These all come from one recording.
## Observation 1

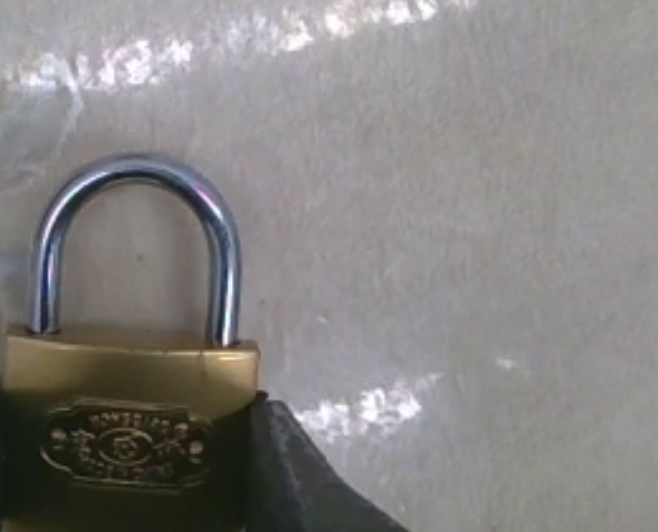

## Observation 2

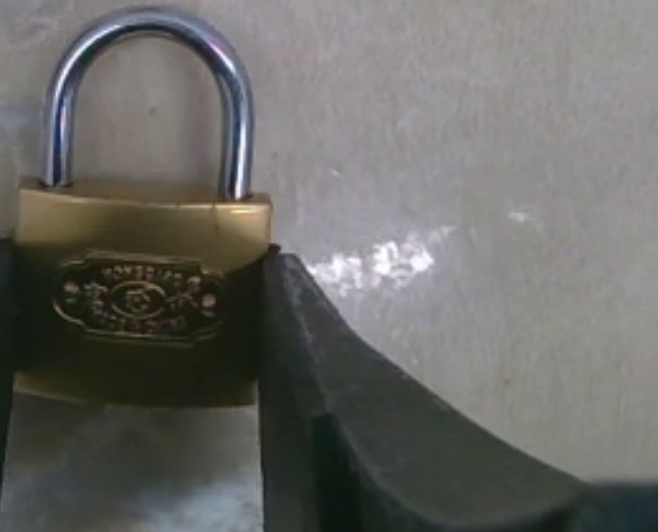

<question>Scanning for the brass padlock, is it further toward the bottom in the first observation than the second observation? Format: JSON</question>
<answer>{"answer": "yes"}</answer>
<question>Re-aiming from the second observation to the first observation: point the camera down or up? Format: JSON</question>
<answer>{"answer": "up"}</answer>
